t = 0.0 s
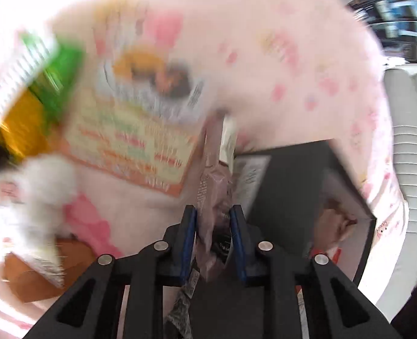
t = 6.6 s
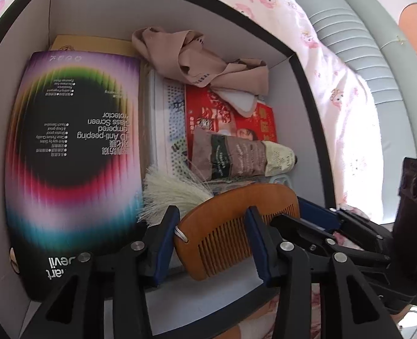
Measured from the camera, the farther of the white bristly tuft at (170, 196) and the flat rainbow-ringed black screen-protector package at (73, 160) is the white bristly tuft.
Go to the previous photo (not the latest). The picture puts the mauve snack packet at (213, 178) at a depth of 11.6 cm.
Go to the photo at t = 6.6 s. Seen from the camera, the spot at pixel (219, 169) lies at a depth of 15.2 cm.
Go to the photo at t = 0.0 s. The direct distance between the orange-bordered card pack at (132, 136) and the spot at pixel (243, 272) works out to 12.0 cm.
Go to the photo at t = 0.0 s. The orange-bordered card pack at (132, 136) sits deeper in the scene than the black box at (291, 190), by 3.2 cm.
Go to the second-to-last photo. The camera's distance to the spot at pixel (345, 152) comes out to 31.8 cm.
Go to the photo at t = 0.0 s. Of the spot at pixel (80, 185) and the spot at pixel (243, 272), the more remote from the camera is the spot at pixel (80, 185).
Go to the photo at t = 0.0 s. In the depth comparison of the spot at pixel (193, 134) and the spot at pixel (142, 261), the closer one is the spot at pixel (142, 261).
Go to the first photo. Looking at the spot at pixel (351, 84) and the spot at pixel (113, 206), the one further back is the spot at pixel (351, 84).
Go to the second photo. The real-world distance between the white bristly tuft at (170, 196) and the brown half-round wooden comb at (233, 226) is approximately 5.0 cm.
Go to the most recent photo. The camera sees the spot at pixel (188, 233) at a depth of 10.7 cm.
